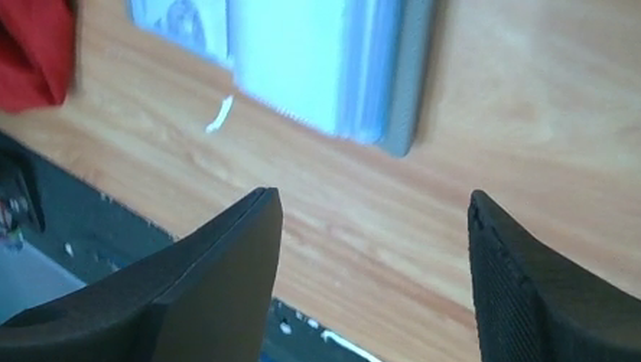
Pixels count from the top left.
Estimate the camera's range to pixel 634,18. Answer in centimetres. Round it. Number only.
16
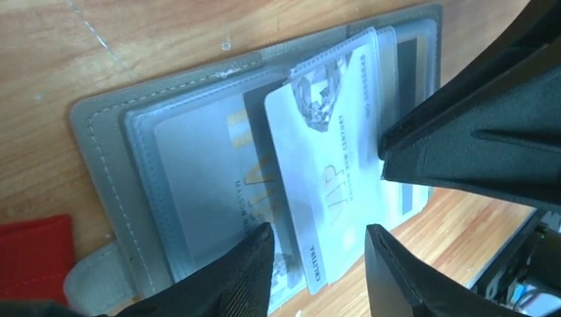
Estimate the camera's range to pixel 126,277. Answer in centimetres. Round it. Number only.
13
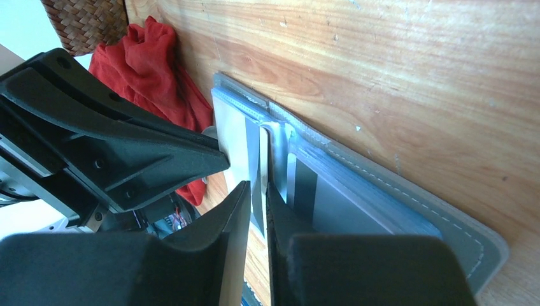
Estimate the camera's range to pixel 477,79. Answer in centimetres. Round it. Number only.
6
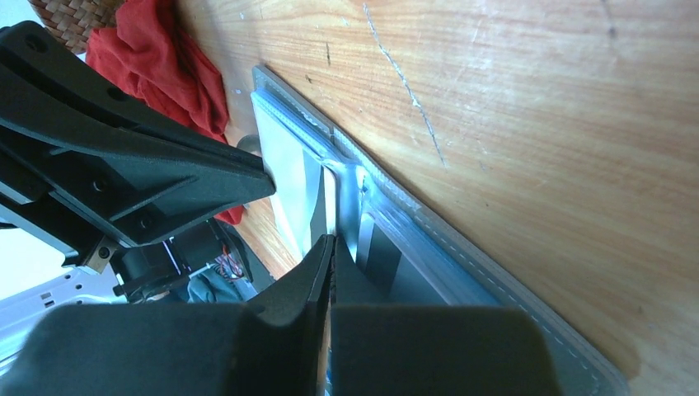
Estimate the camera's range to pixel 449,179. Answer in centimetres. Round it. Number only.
9
